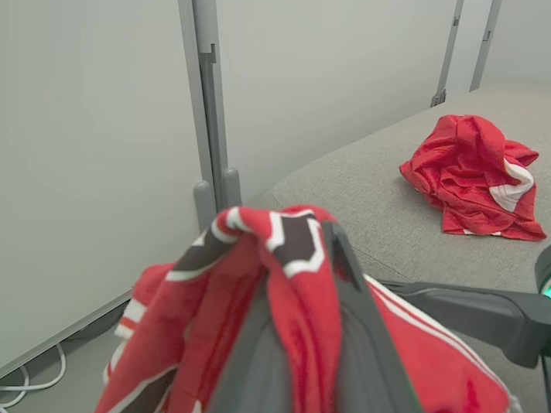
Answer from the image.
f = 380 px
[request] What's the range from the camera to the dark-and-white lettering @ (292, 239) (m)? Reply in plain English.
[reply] Seen from the camera, the dark-and-white lettering @ (292, 239) lies at a depth of 0.078 metres.
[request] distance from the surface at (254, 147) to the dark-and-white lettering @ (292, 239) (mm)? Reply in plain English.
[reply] In the real scene, the surface at (254, 147) and the dark-and-white lettering @ (292, 239) are separated by 830 millimetres, point to point.
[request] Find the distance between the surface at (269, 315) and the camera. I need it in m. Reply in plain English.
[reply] The estimated depth of the surface at (269, 315) from the camera is 0.072 metres.
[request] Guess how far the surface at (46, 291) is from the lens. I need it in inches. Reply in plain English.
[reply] The camera is separated from the surface at (46, 291) by 26.0 inches.
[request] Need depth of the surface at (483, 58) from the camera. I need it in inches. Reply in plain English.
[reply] From where the picture was taken, the surface at (483, 58) is about 51.7 inches away.
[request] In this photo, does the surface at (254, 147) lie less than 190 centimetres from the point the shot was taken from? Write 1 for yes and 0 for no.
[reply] 1
